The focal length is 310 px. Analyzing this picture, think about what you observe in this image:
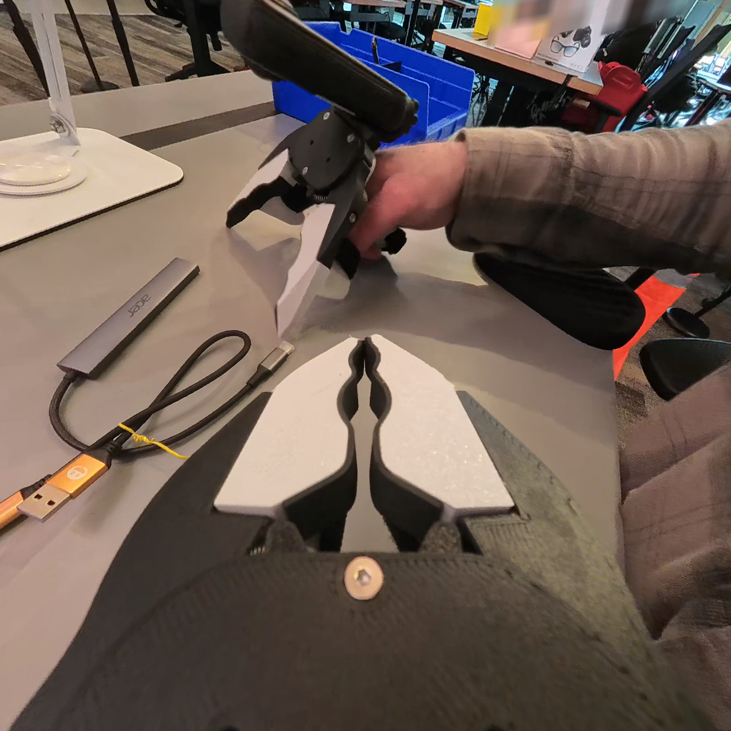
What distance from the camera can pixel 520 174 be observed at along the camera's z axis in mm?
244

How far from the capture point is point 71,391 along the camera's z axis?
18.7 centimetres

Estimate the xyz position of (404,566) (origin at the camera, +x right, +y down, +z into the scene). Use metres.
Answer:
(0.006, 0.033, 0.050)

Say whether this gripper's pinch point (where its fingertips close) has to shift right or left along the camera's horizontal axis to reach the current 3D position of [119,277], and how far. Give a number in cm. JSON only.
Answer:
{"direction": "left", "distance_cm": 19.9}

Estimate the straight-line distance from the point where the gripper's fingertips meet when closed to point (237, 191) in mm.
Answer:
324

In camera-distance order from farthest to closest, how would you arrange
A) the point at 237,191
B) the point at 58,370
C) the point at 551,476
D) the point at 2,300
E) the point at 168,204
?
1. the point at 237,191
2. the point at 168,204
3. the point at 2,300
4. the point at 58,370
5. the point at 551,476

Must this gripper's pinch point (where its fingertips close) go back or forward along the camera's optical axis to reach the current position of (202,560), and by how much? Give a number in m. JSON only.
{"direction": "back", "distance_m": 0.088}

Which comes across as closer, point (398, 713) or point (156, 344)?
point (398, 713)

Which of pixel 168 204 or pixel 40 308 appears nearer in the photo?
pixel 40 308

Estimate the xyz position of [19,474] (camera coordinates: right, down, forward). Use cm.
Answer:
(-17.8, 5.6, 15.8)

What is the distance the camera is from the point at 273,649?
1.65 inches

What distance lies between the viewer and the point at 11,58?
2.253 metres

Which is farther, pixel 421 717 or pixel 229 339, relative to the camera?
pixel 229 339

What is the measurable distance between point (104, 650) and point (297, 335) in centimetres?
21.2

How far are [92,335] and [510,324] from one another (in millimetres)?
339

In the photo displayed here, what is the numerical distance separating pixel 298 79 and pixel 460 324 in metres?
0.211

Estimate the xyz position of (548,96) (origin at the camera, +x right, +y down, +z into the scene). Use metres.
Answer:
(1.227, -1.807, 2.058)

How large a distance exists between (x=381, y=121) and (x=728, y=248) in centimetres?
30.6

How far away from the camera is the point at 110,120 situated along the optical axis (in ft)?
1.325

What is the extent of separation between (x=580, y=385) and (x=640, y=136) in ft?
0.672

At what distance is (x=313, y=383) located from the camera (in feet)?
0.320

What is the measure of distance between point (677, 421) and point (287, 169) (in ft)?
1.158

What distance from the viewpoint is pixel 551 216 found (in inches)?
10.31

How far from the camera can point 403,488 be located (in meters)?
0.066

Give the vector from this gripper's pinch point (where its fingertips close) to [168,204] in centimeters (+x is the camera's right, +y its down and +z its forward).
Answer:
(-20.5, -15.6, 17.6)

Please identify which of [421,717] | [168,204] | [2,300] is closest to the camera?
[421,717]

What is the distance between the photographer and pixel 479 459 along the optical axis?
0.073m
